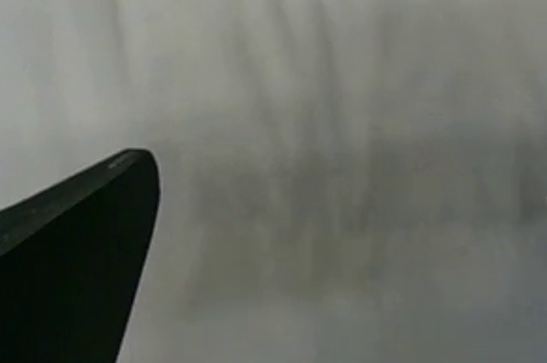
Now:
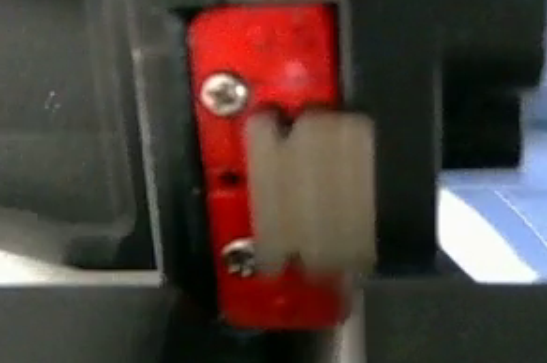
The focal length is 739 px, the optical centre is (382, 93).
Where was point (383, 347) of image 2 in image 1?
on the gripper
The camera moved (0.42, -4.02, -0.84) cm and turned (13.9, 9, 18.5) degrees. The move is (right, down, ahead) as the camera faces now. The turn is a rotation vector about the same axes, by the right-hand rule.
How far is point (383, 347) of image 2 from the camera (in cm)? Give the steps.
In image 1: it moves with the camera, so can't triangulate
Estimated depth ≈ 3.2 cm
